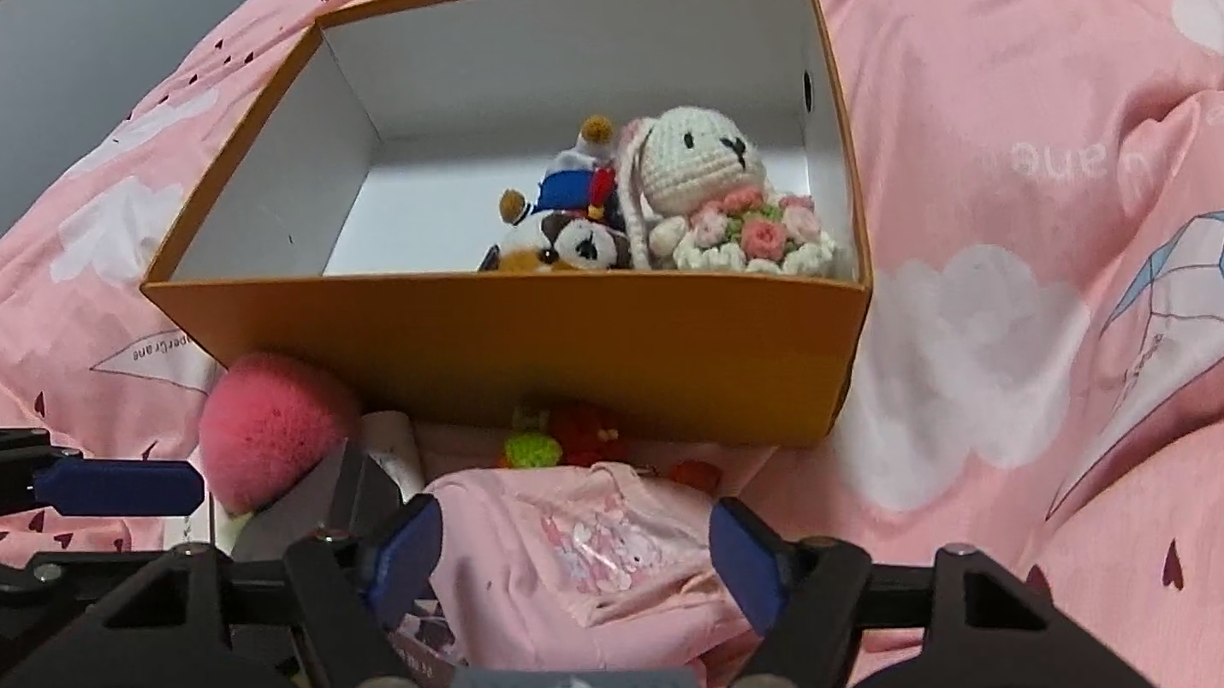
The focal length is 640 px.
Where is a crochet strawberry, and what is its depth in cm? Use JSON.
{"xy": [586, 434], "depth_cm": 25.0}
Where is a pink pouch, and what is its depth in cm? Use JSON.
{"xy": [589, 541], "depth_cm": 19.2}
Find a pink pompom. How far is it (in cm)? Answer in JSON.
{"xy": [273, 423], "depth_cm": 25.5}
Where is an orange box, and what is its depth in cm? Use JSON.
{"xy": [554, 337], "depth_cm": 21.9}
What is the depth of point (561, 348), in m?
0.224
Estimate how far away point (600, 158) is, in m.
0.304
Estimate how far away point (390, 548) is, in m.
0.098
